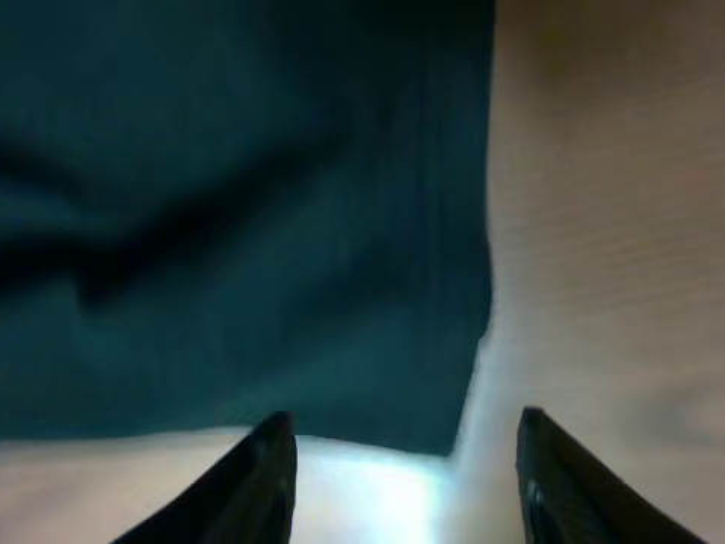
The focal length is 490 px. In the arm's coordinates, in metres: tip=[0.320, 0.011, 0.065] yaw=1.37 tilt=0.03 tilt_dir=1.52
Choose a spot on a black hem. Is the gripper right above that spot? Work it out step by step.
Black hem: at (378, 393)
Where the gripper would land: (398, 277)
Gap right in the picture: about -0.008 m
Gap up in the picture: about -0.050 m
Picture right, in the arm's axes = (cos(yaw), sin(yaw)) = (cos(1.37), sin(1.37)) = (0.199, 0.980)
Picture up, in the arm's axes = (-sin(yaw), cos(yaw)) = (-0.980, 0.199)
Move = gap right * picture right + gap up * picture up = -0.008 * (0.199, 0.980) + (-0.050) * (-0.980, 0.199) = (0.047, -0.018) m
New position = tip + move = (0.320, 0.011) + (0.047, -0.018) = (0.367, -0.007) m
Distance to move = sqrt(0.047^2 + (-0.018)^2) = 0.050 m
Lined up (within 0.02 m)? 0.050 >= 0.02, so no
